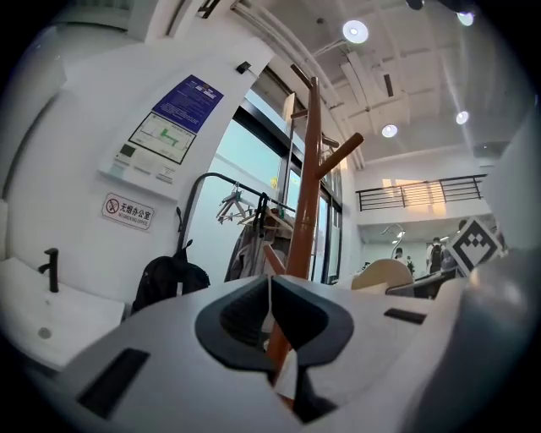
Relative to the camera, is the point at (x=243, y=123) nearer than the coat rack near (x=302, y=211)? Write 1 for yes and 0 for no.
0

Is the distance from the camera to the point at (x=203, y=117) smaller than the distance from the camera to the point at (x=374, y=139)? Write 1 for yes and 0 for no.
1

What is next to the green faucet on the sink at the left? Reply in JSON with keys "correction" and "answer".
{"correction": "The faucet is black, not green.", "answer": "A white wall and a black bag are near it."}

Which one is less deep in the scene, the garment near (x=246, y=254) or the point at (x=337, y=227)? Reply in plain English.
The garment near (x=246, y=254) sits closer.

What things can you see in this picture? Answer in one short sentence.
There is a wooden post with pegs, a rail with hangers and clothes, a black bag, a sink, wall signs, windows, ceiling lights and a gripper.

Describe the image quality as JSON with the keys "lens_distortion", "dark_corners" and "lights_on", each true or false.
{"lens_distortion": true, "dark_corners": true, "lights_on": true}

